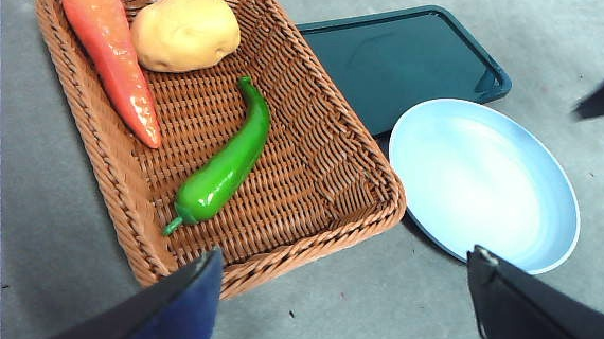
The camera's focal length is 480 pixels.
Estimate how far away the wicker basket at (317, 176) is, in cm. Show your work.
True size ≈ 20.0 cm
Edges: (91, 162), (320, 63)
Apparent size = √((320 − 91)² + (162 − 63)²) = 249 px
Distance from the camera = focal length × true size ÷ apparent size = 480 × 20.0 ÷ 249 = 38.6 cm
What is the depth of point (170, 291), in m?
0.102
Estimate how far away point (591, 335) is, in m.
0.084
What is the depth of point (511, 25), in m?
0.694
